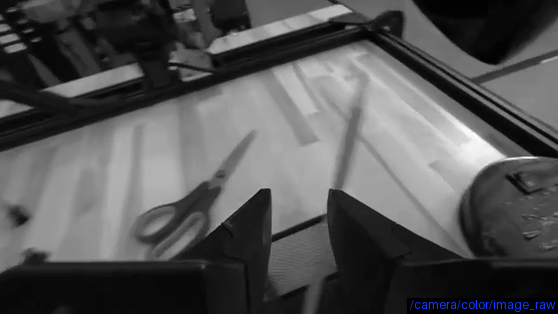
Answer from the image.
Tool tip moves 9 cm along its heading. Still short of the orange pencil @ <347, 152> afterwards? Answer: Yes.
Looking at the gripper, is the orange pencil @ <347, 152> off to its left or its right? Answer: Right.
